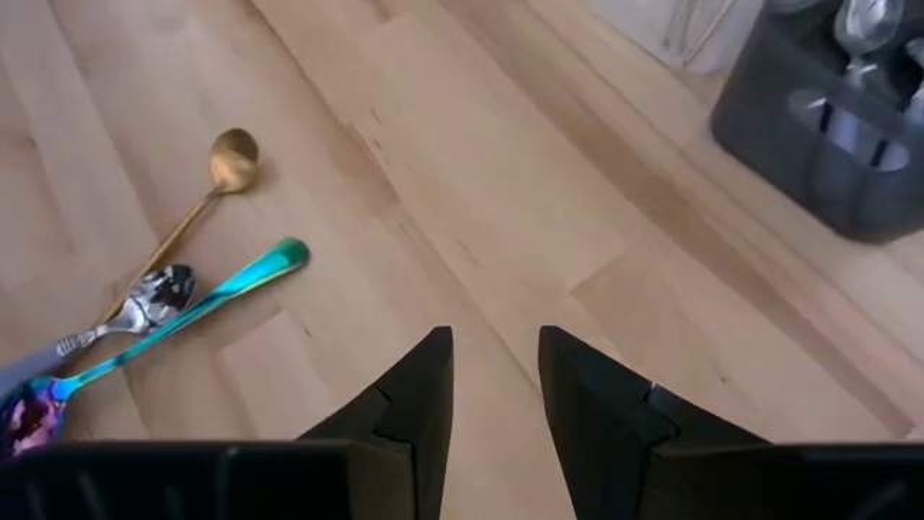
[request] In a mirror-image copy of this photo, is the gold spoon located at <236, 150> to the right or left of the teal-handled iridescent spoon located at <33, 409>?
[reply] left
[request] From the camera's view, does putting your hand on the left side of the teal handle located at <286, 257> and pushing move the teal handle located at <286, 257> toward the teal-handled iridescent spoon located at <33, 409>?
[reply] no
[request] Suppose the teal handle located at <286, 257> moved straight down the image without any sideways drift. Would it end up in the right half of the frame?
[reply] no
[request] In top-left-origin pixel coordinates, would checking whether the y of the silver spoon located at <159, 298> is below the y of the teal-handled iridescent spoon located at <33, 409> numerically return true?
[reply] yes
